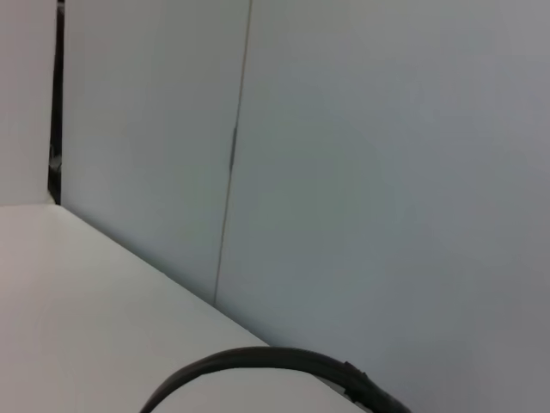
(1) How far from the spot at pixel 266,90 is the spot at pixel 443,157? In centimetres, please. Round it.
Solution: About 19 centimetres
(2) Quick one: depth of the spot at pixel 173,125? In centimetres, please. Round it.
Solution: About 62 centimetres
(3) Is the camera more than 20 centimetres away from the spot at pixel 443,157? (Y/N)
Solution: Y
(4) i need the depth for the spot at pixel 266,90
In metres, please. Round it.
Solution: About 0.51 metres
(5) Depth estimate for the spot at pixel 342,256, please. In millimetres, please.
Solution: About 465 millimetres
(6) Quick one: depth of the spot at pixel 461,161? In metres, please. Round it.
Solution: About 0.38 metres
